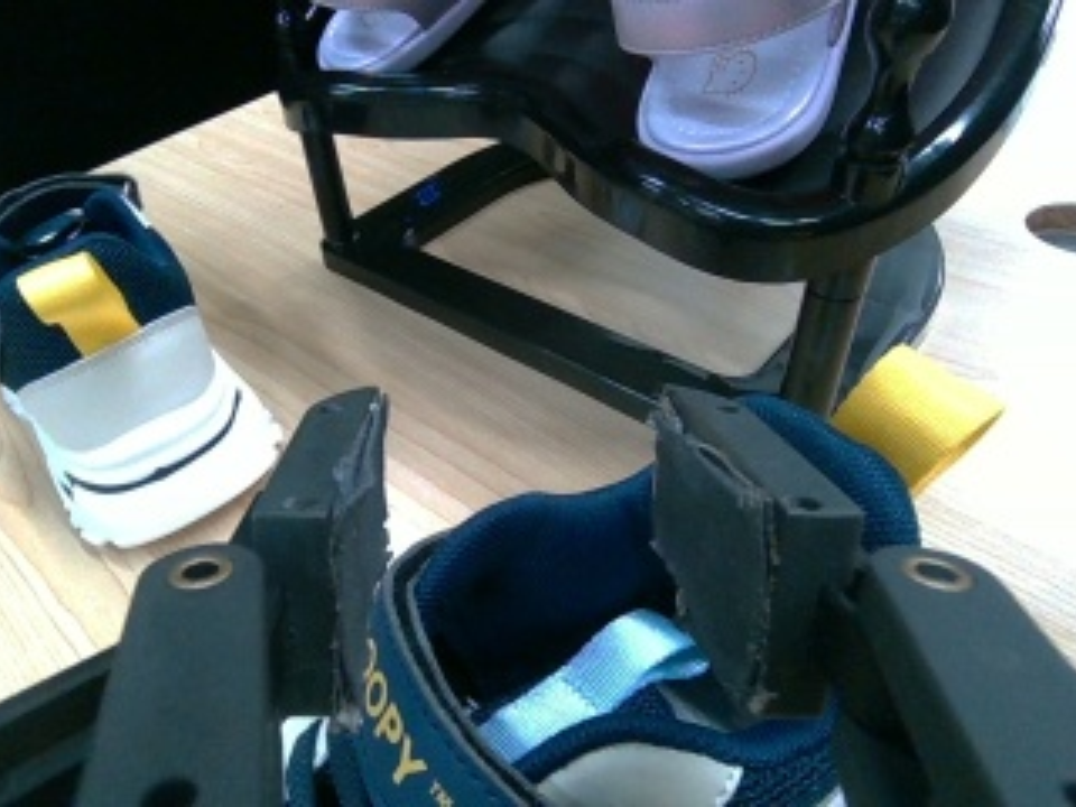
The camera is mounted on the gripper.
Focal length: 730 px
If something were placed exactly halfway between the sandal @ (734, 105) and the sneaker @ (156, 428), would it appear to the right of the sandal?
(A) no (B) yes
-> A
If the camera were centred on the sneaker and should pan to centre the sandal, which pan direction would be an error, right or left?
(A) left (B) right
-> A
